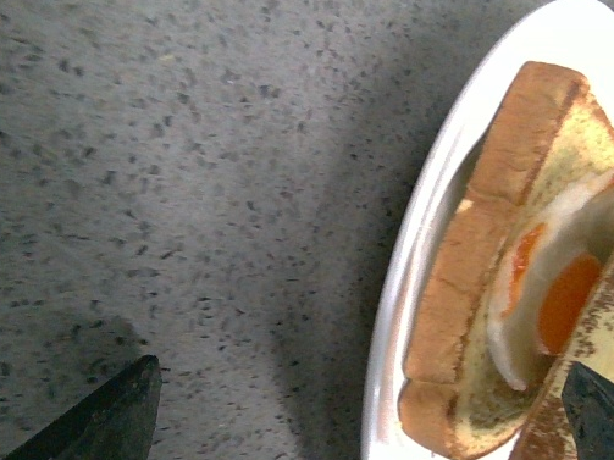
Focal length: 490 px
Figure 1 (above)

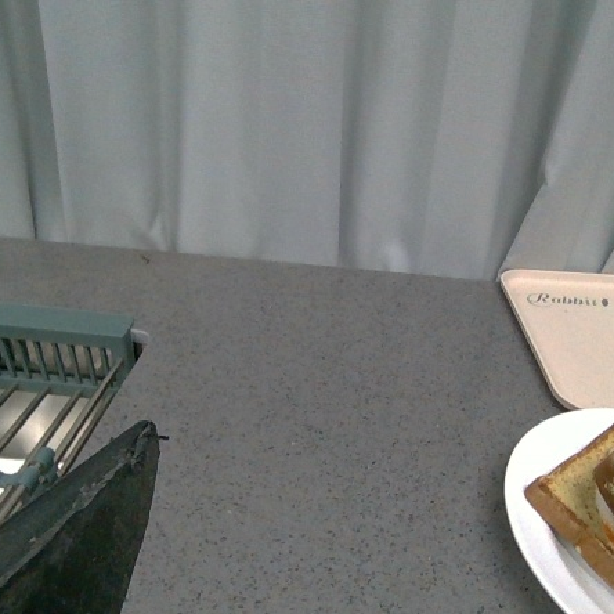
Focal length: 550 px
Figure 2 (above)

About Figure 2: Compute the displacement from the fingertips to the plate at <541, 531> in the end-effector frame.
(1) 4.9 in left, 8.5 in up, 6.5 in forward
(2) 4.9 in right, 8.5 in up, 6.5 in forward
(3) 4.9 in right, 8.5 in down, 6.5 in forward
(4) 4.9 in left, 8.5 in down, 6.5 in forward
3
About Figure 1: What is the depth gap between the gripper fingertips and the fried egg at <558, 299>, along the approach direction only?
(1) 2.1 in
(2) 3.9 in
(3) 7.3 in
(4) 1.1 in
1
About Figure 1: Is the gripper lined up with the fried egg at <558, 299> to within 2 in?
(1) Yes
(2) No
2
